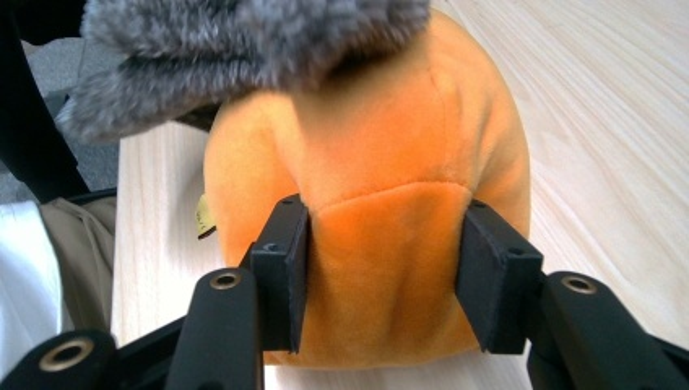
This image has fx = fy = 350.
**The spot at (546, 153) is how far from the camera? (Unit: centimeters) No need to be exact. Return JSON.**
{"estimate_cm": 21}

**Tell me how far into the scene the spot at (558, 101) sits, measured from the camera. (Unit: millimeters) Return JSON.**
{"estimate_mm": 232}

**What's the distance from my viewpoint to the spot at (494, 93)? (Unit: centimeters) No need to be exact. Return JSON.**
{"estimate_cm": 9}

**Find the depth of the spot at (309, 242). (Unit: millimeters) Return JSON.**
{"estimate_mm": 89}

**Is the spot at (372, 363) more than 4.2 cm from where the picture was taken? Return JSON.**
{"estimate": true}

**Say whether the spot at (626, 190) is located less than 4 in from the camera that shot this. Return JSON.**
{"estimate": false}

